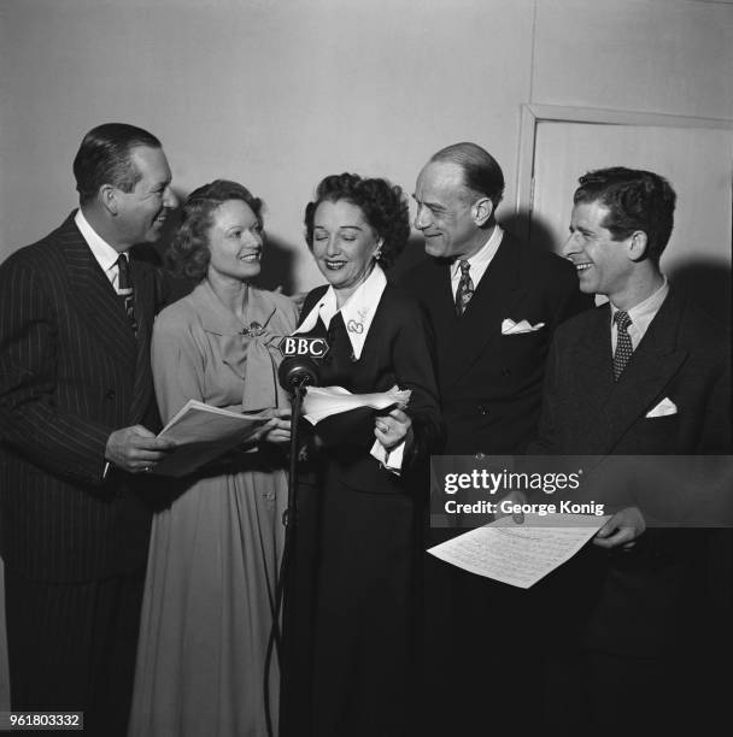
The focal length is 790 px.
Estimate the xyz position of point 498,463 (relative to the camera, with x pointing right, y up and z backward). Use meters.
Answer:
(0.44, -0.32, -2.65)

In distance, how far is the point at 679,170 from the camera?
3607 mm

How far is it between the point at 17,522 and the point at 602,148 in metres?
2.84

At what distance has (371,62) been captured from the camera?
11.0 ft

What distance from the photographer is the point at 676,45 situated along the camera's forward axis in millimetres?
3482

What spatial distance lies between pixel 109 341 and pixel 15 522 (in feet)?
2.09

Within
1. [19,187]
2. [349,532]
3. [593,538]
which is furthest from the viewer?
[19,187]

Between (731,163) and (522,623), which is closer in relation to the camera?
(522,623)

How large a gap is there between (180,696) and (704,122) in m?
3.24

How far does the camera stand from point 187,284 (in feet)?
10.9

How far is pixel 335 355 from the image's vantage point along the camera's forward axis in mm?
2480

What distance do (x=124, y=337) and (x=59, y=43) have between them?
1.44 meters

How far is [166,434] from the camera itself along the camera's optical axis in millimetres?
2117

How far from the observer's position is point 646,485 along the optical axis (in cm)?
213

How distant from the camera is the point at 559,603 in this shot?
2.43 m

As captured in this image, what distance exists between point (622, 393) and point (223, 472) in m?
1.23

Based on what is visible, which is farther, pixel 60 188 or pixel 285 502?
pixel 60 188

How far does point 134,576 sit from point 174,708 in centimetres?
43

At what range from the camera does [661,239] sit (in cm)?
229

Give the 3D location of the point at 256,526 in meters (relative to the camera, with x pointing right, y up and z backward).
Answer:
(-0.35, -0.51, -2.52)

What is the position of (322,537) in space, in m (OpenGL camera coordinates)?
(-0.14, -0.54, -2.53)

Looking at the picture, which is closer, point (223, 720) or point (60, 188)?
point (223, 720)

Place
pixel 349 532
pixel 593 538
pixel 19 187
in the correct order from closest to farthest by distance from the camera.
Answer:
pixel 593 538
pixel 349 532
pixel 19 187
